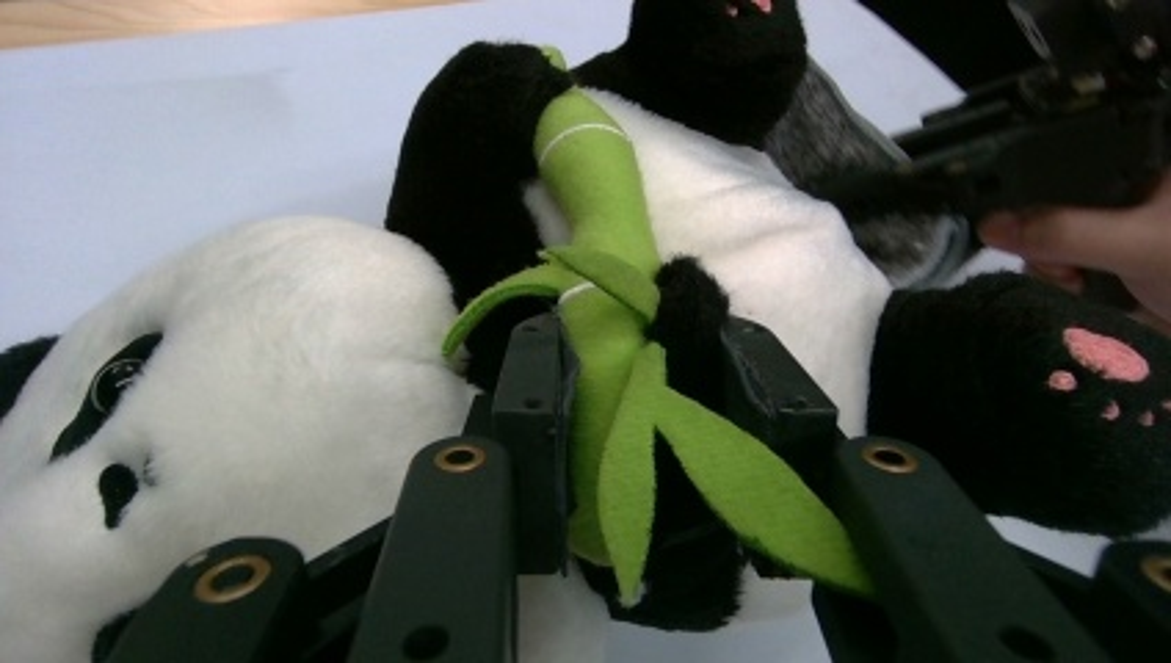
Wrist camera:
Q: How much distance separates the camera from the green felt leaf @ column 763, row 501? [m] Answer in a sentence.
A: The estimated depth of the green felt leaf @ column 763, row 501 from the camera is 0.074 meters.
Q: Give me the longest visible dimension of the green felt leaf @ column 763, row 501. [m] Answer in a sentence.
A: End to end, the green felt leaf @ column 763, row 501 spans about 0.036 meters.
